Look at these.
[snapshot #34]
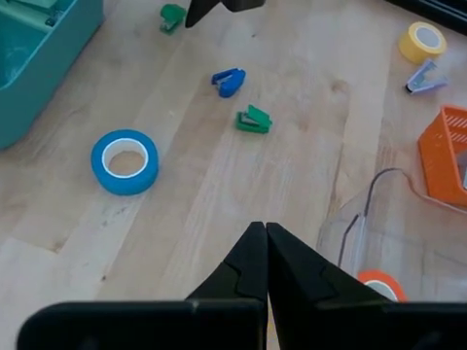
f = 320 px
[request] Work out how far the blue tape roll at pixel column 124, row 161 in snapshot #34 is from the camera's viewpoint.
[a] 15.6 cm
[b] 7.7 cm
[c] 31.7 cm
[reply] [c] 31.7 cm
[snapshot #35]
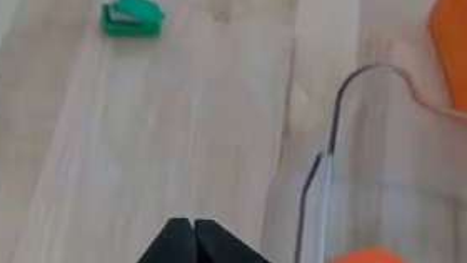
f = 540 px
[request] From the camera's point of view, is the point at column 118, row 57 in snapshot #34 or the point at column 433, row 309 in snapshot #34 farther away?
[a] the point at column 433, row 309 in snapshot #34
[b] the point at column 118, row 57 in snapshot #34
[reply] [b] the point at column 118, row 57 in snapshot #34
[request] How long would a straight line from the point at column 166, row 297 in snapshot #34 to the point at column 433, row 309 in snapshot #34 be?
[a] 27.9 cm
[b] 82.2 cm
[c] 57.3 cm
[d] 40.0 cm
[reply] [a] 27.9 cm
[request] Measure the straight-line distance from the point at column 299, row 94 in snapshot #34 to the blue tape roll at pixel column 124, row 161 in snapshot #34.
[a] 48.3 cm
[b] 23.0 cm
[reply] [b] 23.0 cm
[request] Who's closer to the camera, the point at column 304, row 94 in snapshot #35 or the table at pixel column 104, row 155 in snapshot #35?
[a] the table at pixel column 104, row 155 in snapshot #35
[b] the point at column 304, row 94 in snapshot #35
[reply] [a] the table at pixel column 104, row 155 in snapshot #35
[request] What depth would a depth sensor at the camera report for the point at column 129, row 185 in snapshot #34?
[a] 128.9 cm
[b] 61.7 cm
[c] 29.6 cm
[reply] [c] 29.6 cm
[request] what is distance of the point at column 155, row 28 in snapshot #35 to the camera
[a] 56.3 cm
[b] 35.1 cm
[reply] [b] 35.1 cm
